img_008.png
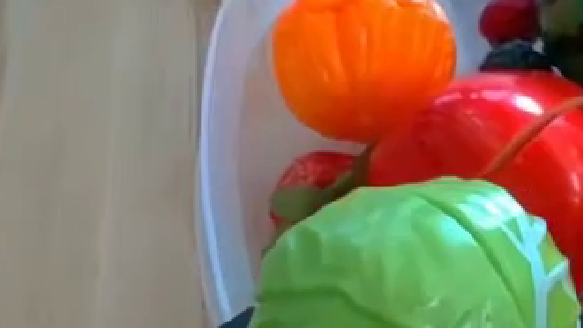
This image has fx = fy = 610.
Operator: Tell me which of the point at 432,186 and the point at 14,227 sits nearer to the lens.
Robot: the point at 432,186
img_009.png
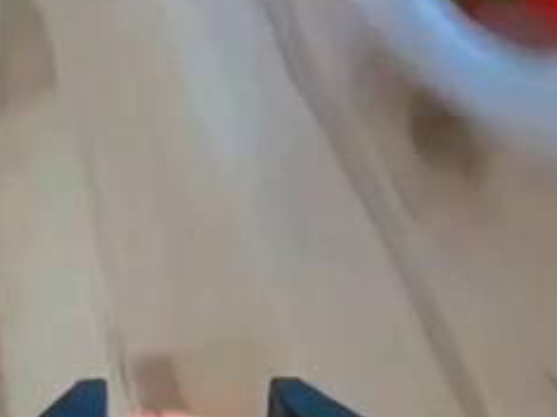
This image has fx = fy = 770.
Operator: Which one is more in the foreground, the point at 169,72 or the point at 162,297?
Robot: the point at 162,297
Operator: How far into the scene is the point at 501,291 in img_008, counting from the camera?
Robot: roughly 2.9 inches
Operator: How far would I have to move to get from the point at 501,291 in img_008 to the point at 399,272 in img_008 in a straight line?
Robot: roughly 0.5 inches
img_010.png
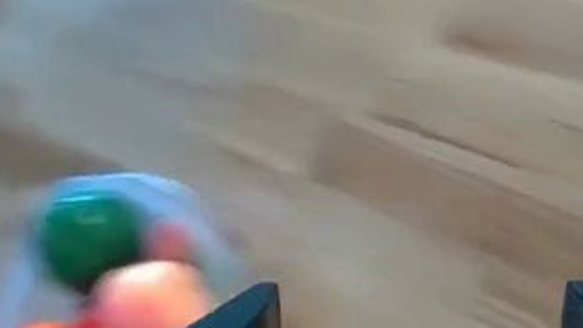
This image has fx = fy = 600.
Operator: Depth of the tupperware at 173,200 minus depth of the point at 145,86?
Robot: roughly -3.5 inches
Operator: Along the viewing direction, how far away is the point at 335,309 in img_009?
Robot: roughly 8.9 inches
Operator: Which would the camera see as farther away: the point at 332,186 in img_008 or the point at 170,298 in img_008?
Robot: the point at 170,298 in img_008
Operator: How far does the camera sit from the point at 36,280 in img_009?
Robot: roughly 10.0 inches
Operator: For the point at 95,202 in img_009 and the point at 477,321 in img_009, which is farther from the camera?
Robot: the point at 95,202 in img_009
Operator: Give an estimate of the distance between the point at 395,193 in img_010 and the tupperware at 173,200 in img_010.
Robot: roughly 5.1 inches
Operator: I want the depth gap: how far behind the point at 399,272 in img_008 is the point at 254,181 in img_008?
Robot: roughly 5.0 inches
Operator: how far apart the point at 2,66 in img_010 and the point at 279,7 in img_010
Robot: roughly 12.0 inches
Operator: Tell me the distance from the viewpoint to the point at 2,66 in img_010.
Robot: roughly 22.5 inches
